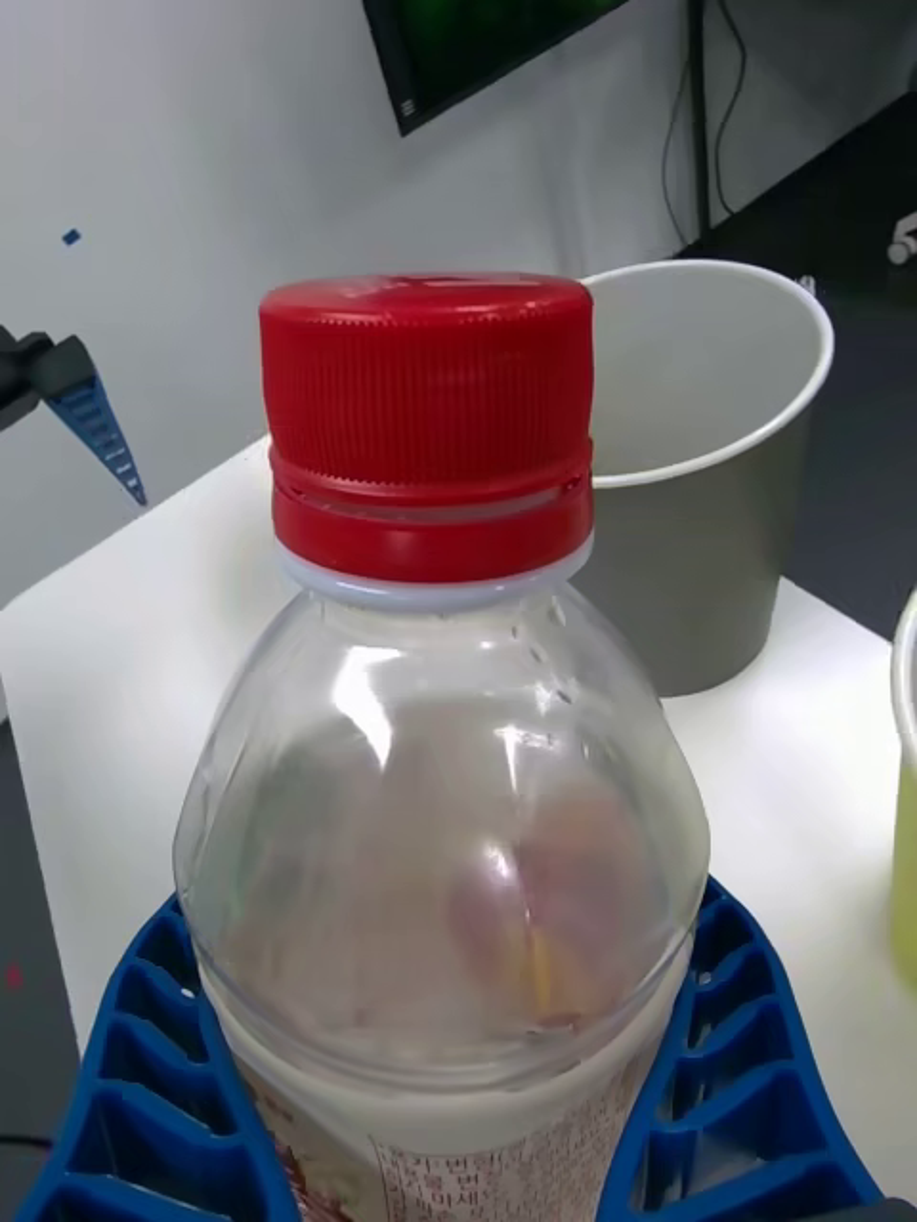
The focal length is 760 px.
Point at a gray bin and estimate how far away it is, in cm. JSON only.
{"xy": [726, 518], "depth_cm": 39.2}
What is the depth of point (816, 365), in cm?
37.5
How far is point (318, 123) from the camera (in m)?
1.53
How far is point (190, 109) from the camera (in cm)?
140.2
